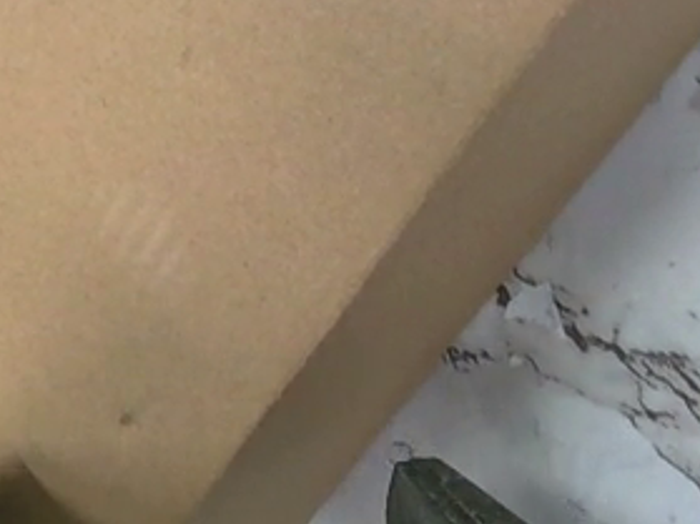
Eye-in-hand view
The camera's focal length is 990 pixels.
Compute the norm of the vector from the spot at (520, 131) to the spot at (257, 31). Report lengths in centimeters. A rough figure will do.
3 centimetres
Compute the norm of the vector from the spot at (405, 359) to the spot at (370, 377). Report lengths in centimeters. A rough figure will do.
1 centimetre
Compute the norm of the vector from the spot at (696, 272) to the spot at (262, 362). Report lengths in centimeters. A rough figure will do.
8 centimetres
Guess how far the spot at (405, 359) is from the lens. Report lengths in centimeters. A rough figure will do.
16 centimetres
